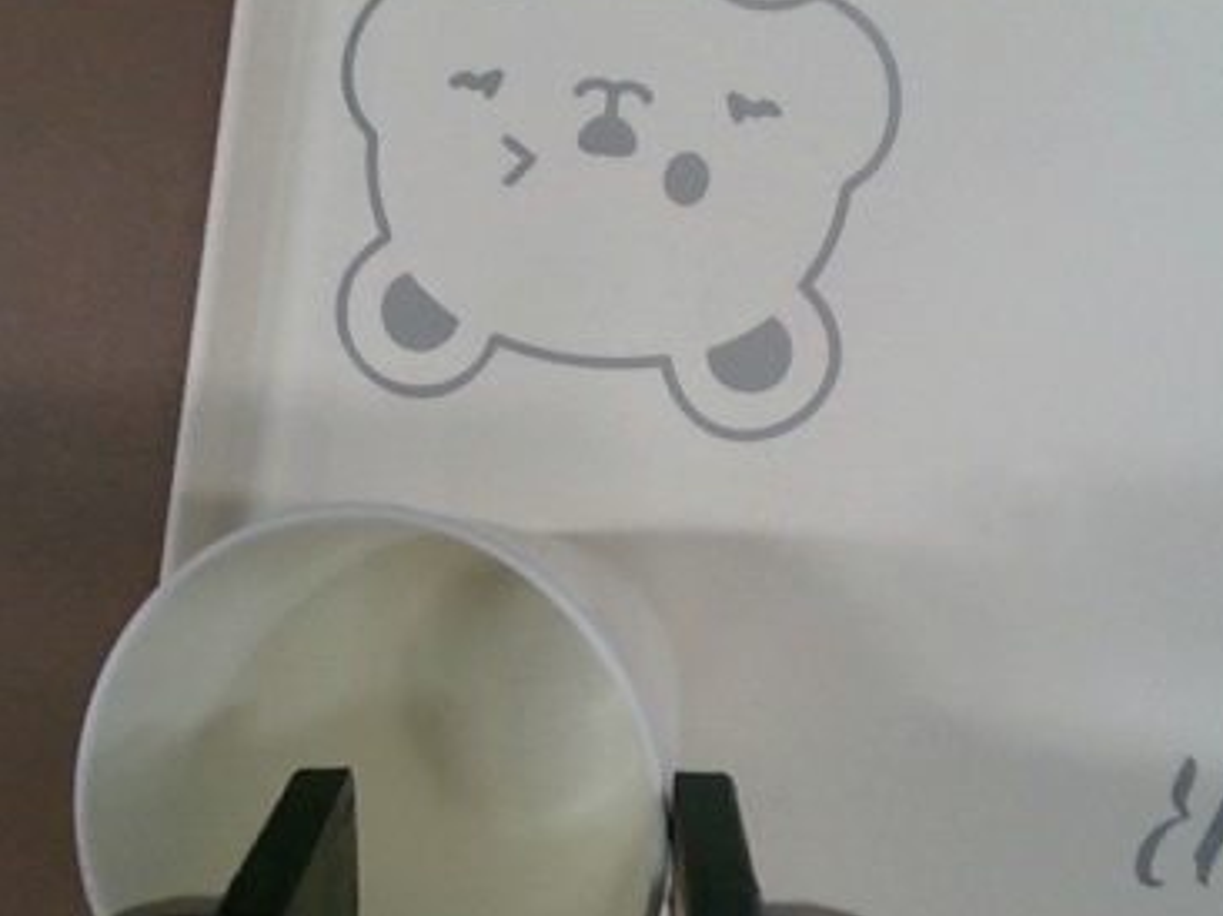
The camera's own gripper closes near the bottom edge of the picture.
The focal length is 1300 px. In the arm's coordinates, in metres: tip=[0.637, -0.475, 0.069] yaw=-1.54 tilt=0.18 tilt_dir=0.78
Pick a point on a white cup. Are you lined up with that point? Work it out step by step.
White cup: at (469, 666)
Going straight down, the gripper lands at: (578, 764)
Offset right in the image ≈ -0.019 m
Offset up in the image ≈ 0.017 m
Image right, in the arm's axes = (cos(yaw), sin(yaw)) = (cos(-1.54), sin(-1.54)) = (0.031, -1.000)
Image up, in the arm's axes = (-sin(yaw), cos(yaw)) = (1.000, 0.031)
Move = offset right × image right + offset up × image up = -0.019 × (0.031, -1.000) + 0.017 × (1.000, 0.031) = (0.016, 0.020) m
Target = tip + move = (0.637, -0.475) + (0.016, 0.020) = (0.653, -0.455) m
Distance to move = √(0.016² + 0.020²) = 0.026 m
Lined up (within 0.02 m)? 0.026 ≥ 0.02, so no
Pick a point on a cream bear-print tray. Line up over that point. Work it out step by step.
Cream bear-print tray: at (1064, 302)
Going straight down, the gripper lands at: (578, 764)
Offset right in the image ≈ 0.088 m
Offset up in the image ≈ 0.080 m
Image right, in the arm's axes = (cos(yaw), sin(yaw)) = (cos(-1.54), sin(-1.54)) = (0.031, -1.000)
Image up, in the arm's axes = (-sin(yaw), cos(yaw)) = (1.000, 0.031)
Move = offset right × image right + offset up × image up = 0.088 × (0.031, -1.000) + 0.080 × (1.000, 0.031) = (0.083, -0.086) m
Target = tip + move = (0.637, -0.475) + (0.083, -0.086) = (0.720, -0.561) m
Distance to move = √(0.083² + (-0.086)²) = 0.120 m
Lined up already (within 0.02 m)? 0.120 ≥ 0.02, so no
